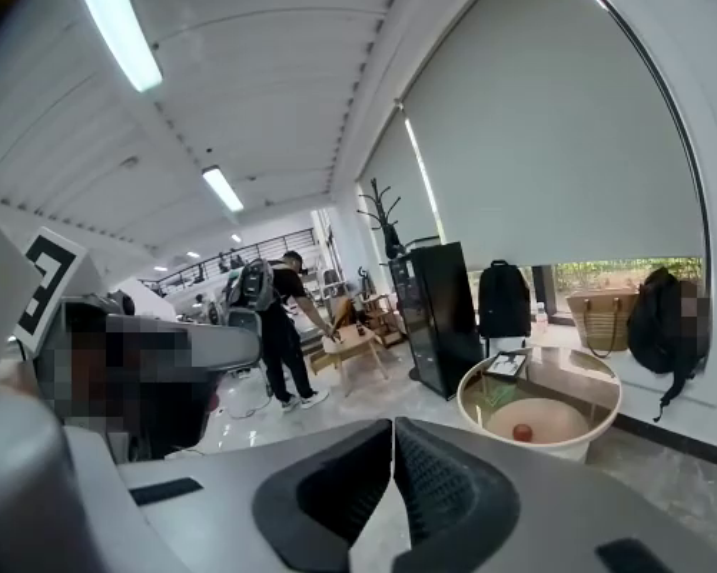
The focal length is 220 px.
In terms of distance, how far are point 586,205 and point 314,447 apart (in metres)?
1.35

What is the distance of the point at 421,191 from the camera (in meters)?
2.03

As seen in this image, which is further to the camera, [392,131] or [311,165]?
[311,165]

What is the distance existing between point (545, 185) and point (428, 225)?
121.9 centimetres

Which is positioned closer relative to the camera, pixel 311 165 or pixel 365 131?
pixel 365 131

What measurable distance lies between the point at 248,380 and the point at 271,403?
1.27 metres

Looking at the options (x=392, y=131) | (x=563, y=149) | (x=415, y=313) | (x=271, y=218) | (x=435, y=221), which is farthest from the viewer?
(x=271, y=218)

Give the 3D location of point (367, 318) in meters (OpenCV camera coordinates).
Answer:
(0.131, 0.510, 3.432)

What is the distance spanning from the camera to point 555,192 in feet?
2.75

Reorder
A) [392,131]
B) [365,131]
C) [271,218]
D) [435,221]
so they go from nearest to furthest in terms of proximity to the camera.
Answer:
[435,221], [392,131], [365,131], [271,218]

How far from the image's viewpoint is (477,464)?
50mm

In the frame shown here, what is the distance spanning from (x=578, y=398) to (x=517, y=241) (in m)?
0.98

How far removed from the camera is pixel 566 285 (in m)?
0.99

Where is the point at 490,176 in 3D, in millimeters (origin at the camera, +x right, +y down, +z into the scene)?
(847, -759, 1231)

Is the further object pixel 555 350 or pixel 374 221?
pixel 374 221

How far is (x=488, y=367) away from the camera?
81.0 centimetres

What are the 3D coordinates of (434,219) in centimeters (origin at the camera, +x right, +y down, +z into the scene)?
(70.0, -64.4, 195.5)

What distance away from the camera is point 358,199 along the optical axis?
3.51 metres

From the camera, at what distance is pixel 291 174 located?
3.43 meters

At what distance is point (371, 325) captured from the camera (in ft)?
11.22

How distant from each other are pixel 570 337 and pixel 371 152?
9.789 feet

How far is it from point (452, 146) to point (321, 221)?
3.84m

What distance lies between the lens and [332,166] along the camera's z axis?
360.8 cm
